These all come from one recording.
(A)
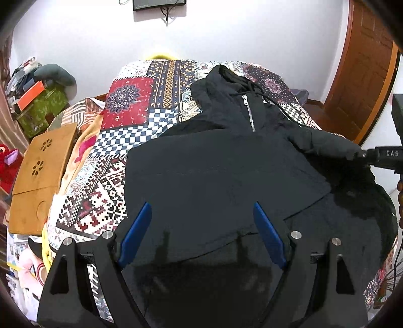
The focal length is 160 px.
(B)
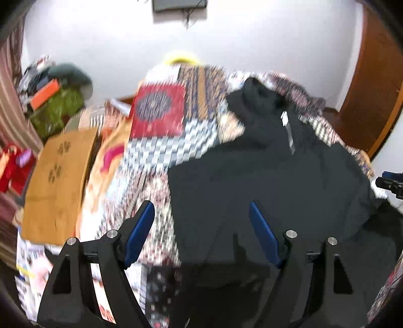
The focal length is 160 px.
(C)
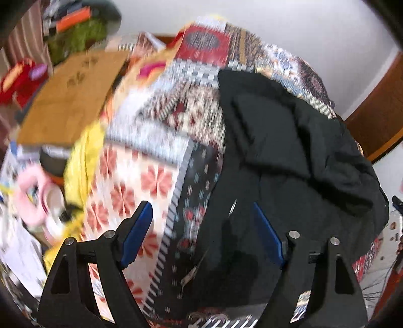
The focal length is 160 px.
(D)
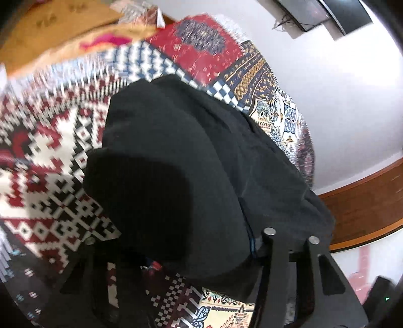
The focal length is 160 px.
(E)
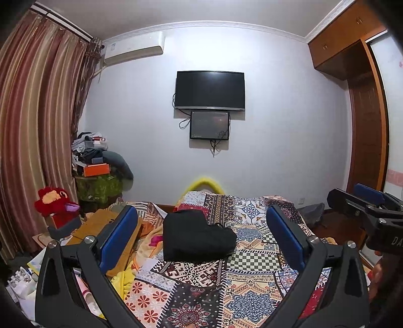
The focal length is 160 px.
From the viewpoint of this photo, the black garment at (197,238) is 48.5 centimeters away.
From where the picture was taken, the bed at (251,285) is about 33.3 centimeters away.
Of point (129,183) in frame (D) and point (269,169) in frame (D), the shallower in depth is point (129,183) in frame (D).
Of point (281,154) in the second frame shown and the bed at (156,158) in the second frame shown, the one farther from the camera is the bed at (156,158) in the second frame shown.
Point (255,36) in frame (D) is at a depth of 78.7 centimeters.
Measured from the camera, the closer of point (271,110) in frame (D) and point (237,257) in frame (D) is point (237,257) in frame (D).
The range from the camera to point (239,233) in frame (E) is 61.2 centimeters.
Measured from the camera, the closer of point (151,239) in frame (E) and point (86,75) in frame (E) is point (151,239) in frame (E).
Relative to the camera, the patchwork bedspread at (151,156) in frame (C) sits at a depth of 18.7 centimeters.
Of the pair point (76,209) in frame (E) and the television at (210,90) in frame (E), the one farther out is the television at (210,90) in frame (E).
